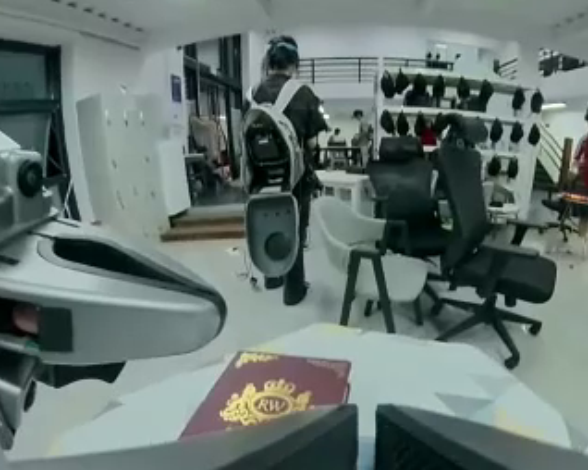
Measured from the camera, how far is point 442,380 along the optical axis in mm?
293

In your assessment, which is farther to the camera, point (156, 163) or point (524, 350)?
point (156, 163)

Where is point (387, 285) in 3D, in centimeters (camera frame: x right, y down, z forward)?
(38.5, 21.1, 110.1)

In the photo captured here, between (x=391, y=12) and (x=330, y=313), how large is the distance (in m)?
3.742

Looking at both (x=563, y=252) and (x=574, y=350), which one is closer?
(x=574, y=350)

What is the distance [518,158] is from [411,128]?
1420mm

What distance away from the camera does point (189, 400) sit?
297 millimetres

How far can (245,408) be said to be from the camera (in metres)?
0.266

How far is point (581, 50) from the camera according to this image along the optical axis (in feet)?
7.403

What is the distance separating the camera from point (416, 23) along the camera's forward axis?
9.920 ft

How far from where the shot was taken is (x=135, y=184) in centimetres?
337.7

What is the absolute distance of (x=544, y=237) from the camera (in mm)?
2608

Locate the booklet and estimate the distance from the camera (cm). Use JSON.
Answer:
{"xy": [263, 398], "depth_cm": 27.5}

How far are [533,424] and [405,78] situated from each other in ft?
10.800

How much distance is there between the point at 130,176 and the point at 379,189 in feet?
9.591

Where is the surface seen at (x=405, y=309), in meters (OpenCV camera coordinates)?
(0.699, 0.475, 1.622)

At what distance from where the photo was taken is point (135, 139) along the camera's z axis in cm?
334.7

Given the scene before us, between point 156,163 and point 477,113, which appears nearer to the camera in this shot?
point 477,113
